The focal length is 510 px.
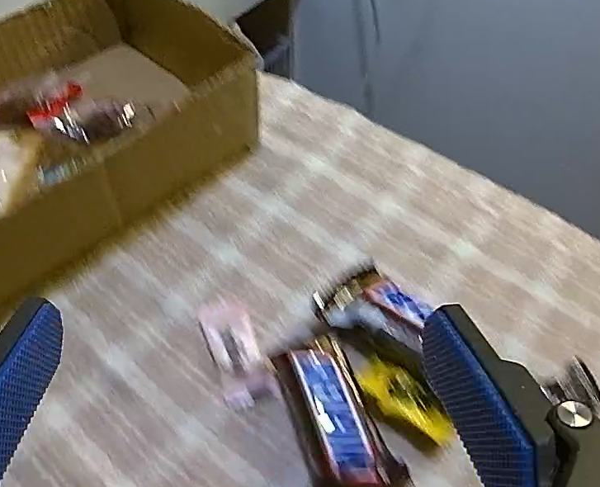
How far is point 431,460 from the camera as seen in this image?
190mm

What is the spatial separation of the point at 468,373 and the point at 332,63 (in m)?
0.747

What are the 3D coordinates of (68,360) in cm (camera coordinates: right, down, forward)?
(-10.0, 5.5, 20.6)

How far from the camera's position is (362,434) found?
7.03 inches

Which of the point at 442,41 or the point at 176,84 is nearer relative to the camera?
the point at 176,84

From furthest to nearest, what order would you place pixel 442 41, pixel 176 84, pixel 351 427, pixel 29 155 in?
1. pixel 442 41
2. pixel 176 84
3. pixel 29 155
4. pixel 351 427

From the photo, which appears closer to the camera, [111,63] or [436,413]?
[436,413]

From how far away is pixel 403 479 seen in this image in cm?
18.0

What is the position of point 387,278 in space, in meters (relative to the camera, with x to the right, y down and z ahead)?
(0.039, 0.016, 0.226)

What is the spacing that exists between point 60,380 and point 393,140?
0.221 metres

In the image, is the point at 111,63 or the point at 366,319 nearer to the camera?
the point at 366,319

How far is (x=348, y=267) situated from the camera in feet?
0.797

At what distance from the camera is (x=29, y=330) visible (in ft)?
0.299

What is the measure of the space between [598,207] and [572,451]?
710mm

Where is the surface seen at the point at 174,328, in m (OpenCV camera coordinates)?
(-0.055, 0.039, 0.220)

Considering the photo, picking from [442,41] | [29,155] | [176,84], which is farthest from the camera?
[442,41]

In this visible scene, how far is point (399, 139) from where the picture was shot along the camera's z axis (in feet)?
0.973

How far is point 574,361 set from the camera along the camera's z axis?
21.3 cm

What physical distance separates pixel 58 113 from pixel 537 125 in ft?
1.995

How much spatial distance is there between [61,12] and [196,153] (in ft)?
0.538

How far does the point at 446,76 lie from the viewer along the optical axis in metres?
0.672

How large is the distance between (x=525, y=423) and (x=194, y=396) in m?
0.154

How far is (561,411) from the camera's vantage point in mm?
77
